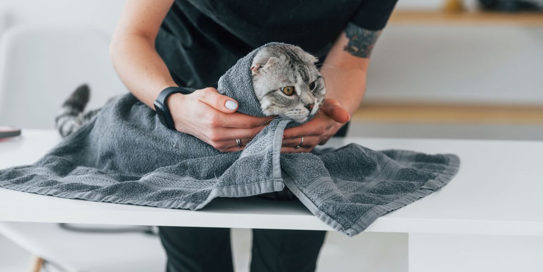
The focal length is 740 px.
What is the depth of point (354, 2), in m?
1.452
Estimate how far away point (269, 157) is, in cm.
107.5
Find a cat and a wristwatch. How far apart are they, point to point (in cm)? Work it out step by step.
Cat: pixel (269, 81), depth: about 116.0 cm
Wristwatch: pixel (164, 105), depth: about 122.2 cm
Gap across the image: about 17.7 cm
Depth gap = 122.2 - 116.0 = 6.2 cm
Distance = sqrt(gap across the image^2 + depth gap^2) = sqrt(17.7^2 + 6.2^2) = 18.8 cm
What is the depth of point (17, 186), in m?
1.165
